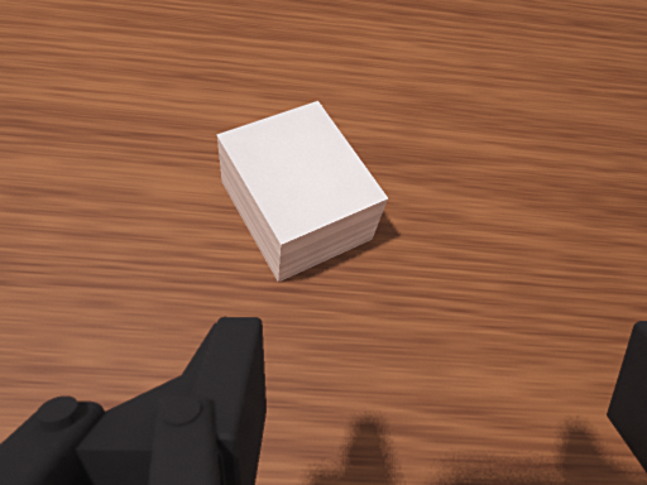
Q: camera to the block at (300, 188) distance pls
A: Approximately 18.6 centimeters.
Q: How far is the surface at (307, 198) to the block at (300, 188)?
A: Looks like 0.5 centimeters.
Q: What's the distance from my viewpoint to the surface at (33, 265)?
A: Around 19.2 centimeters.
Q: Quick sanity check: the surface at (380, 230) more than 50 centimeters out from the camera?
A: no
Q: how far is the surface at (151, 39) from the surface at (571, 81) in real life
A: Looks like 22.8 centimeters.
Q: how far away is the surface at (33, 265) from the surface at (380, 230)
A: Close to 13.8 centimeters.
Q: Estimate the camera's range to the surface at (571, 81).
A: Depth: 27.9 centimeters.
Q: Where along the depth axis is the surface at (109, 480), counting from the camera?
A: 6.1 centimeters or so.
